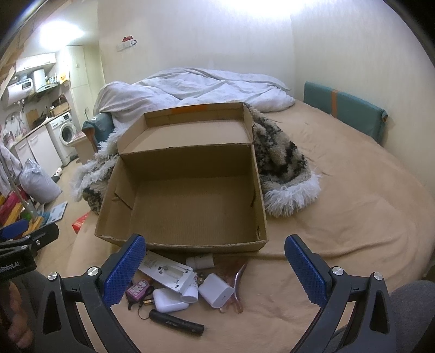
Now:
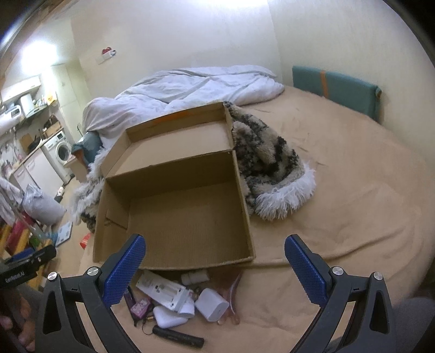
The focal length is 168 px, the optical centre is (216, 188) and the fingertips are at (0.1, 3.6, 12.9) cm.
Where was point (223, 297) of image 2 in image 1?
[228, 284]
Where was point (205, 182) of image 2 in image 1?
[219, 172]
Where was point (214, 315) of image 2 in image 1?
[219, 301]
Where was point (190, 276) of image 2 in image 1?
[196, 260]
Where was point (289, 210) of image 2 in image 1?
[295, 208]
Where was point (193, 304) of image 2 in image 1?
[197, 289]
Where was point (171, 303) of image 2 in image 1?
[176, 285]
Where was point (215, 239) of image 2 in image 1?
[224, 227]
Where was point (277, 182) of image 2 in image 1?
[285, 182]
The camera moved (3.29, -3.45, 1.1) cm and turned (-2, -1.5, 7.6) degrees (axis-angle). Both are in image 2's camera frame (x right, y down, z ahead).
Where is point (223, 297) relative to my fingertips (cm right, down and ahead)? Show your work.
In image 1: (228, 284)
Lens distortion: too large to triangulate
Depth ≈ 23.1 cm
Right of the camera ≈ 1.2 cm
Down from the camera ≈ 17.9 cm
Offset = (right, down, depth) − fingertips = (1.2, 17.9, 23.1) − (0.1, 3.6, 12.9) = (1.1, 14.3, 10.2) cm
Is that point where the fingertips would close? no
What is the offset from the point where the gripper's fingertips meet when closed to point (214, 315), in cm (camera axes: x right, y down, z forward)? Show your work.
In image 1: (219, 301)
Lens distortion: too large to triangulate
Depth ≈ 19.6 cm
Right of the camera ≈ -0.2 cm
Down from the camera ≈ 18.9 cm
Offset = (right, down, depth) − fingertips = (-0.2, 18.9, 19.6) − (0.1, 3.6, 12.9) = (-0.3, 15.3, 6.7) cm
Is that point where the fingertips would close? no
